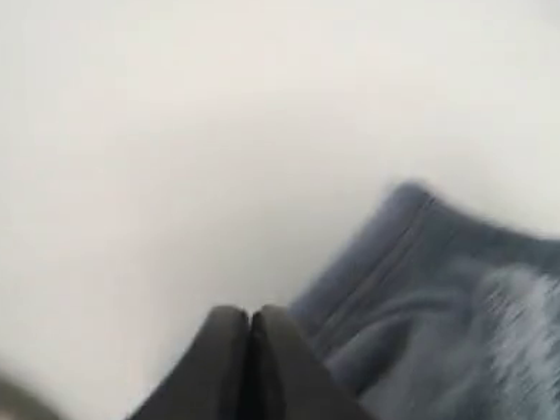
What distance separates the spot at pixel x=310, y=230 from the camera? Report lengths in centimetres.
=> 34.4
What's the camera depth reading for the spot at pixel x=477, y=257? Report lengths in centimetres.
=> 31.2
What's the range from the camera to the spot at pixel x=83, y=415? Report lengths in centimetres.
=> 29.0
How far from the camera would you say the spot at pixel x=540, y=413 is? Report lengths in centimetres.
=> 17.9
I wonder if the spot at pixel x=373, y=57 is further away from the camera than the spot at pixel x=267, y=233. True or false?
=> true
